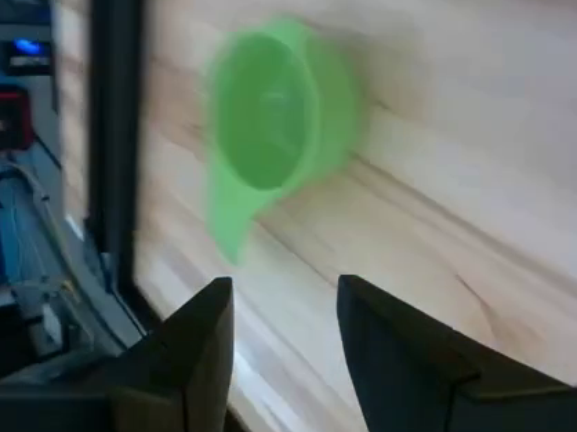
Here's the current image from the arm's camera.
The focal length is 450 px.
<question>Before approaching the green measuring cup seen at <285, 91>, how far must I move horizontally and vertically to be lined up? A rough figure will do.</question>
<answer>1 centimeter right and 4 centimeters up</answer>
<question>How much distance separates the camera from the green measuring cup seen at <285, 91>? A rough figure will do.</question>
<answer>~23 centimeters</answer>
